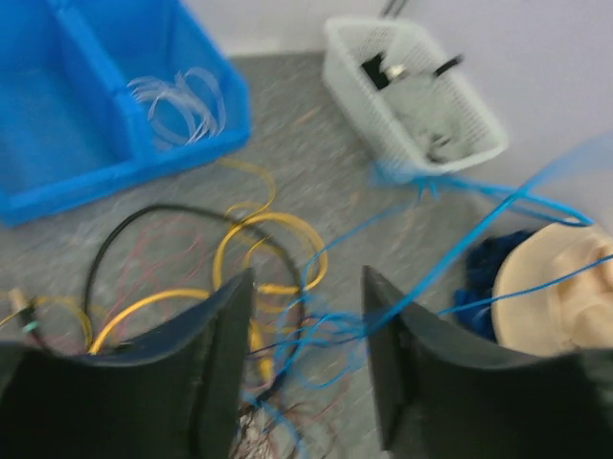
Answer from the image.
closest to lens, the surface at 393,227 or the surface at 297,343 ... the surface at 297,343
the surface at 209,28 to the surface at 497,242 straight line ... 608 mm
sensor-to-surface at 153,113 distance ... 540 mm
